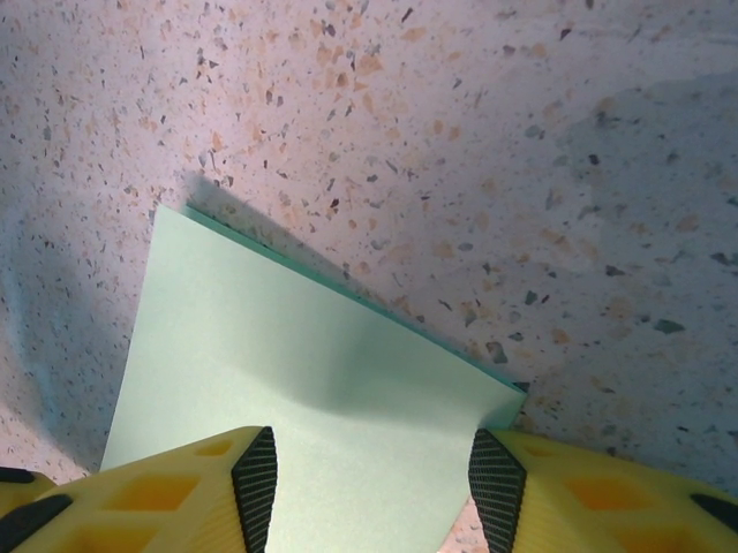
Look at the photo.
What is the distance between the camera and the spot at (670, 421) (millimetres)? approximately 74 mm
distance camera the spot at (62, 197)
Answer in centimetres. approximately 14.8 cm
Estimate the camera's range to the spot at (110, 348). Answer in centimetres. approximately 15.5 cm
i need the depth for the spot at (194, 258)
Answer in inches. approximately 4.8 in
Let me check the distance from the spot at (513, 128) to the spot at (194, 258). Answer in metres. approximately 0.088 m
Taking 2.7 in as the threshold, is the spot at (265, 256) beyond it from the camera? yes
